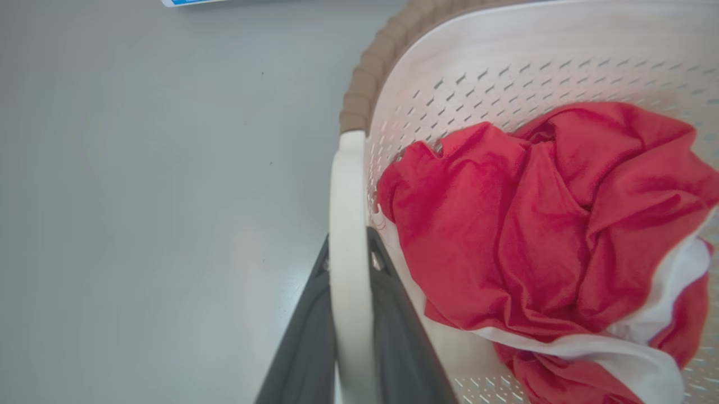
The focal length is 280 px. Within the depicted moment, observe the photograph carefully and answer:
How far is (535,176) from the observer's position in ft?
0.628

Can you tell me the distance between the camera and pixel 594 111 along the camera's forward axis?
18.9 centimetres

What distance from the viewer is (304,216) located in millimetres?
327

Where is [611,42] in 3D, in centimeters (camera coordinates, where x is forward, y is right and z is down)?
(14.9, 14.5, -8.7)

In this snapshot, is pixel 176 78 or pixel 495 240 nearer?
pixel 495 240

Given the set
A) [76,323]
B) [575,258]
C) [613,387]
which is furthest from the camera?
[76,323]

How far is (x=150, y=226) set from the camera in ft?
1.063

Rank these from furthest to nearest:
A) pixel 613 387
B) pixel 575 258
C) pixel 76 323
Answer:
pixel 76 323
pixel 575 258
pixel 613 387

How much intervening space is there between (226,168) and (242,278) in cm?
13.4

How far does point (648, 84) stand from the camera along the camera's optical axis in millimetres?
176

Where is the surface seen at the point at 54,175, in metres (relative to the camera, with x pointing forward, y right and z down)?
(0.322, -0.375, -0.023)

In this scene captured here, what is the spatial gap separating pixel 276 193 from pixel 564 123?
0.288m

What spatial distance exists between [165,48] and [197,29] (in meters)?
0.045

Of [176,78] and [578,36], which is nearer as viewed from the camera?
[578,36]

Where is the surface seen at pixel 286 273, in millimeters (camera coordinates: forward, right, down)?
(329, -86, 95)

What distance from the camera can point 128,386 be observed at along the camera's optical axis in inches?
12.27

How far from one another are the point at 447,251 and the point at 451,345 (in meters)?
0.071

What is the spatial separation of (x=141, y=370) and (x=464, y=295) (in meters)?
0.381

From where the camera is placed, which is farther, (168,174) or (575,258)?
(168,174)

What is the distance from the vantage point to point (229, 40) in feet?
1.094

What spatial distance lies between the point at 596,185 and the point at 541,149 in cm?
4.3

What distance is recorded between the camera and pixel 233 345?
0.322 m

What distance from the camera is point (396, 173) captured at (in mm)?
200
